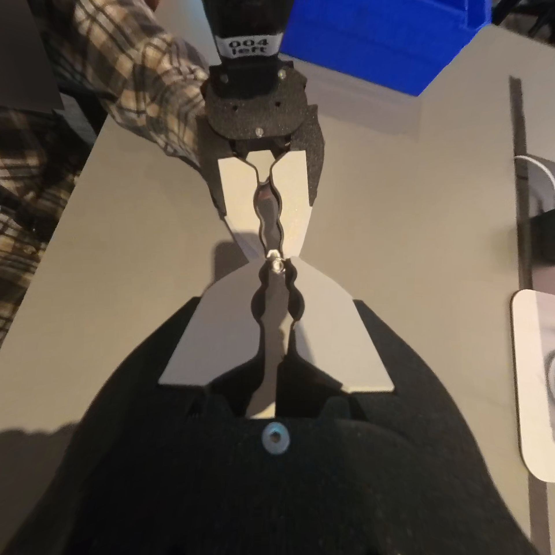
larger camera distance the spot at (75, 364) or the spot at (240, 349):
the spot at (75, 364)
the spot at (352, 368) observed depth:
68 mm
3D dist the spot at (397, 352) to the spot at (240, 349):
49 mm
